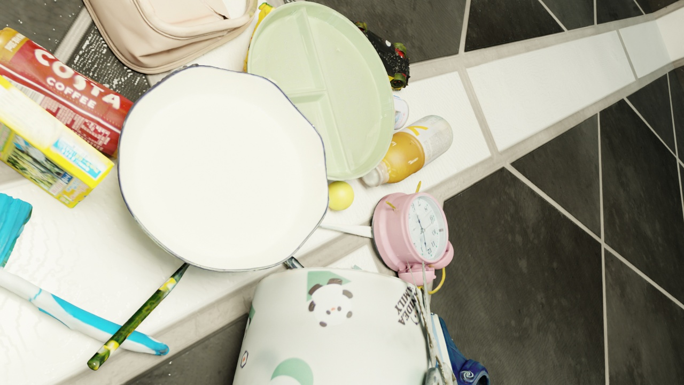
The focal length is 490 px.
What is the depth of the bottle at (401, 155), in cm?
74.5
